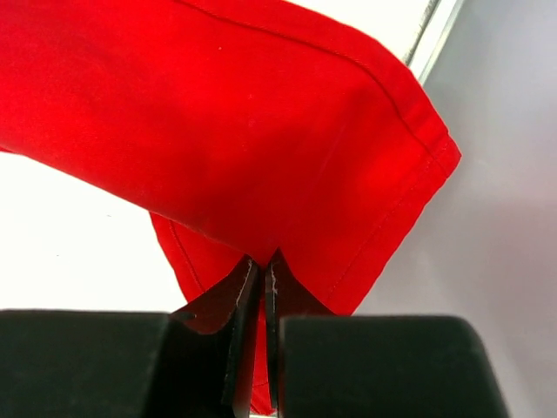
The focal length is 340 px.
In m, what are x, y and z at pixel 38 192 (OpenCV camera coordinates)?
(-0.155, -0.014, 0.218)

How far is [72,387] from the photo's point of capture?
29 mm

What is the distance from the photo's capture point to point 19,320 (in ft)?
0.107

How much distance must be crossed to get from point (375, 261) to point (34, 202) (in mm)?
221

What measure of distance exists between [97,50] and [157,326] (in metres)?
0.162

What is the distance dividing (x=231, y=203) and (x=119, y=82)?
0.076 metres

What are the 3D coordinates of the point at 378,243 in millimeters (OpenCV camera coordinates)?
(57, 17, 195)

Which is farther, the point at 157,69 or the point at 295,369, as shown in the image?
the point at 157,69

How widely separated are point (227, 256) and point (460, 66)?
0.173 m

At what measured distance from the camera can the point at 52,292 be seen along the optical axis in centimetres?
26.3

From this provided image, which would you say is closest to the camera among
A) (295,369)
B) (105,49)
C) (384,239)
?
(295,369)

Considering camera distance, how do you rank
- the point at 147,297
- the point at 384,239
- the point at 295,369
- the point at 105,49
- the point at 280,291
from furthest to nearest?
1. the point at 147,297
2. the point at 384,239
3. the point at 105,49
4. the point at 280,291
5. the point at 295,369

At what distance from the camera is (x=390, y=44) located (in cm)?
19.3

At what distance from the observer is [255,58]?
0.158m

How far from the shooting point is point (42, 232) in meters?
0.234

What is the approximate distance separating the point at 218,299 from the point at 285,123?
10.1cm

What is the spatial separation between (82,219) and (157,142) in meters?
0.111

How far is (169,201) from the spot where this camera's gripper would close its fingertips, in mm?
54

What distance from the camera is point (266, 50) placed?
0.158 metres

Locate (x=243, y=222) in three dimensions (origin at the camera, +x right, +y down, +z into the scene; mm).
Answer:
(-17, 4, 167)

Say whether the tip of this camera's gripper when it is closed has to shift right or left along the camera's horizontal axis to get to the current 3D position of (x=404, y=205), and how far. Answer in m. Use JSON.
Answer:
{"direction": "right", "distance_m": 0.078}

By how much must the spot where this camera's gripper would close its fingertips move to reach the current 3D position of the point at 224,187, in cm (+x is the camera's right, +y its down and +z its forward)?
(-2.0, -2.9, 1.5)

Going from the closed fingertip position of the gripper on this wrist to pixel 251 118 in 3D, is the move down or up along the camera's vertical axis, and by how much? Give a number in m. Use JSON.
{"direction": "up", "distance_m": 0.061}

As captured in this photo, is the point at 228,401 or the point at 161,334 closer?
the point at 161,334

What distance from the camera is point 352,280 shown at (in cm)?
19.5

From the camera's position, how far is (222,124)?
0.526ft
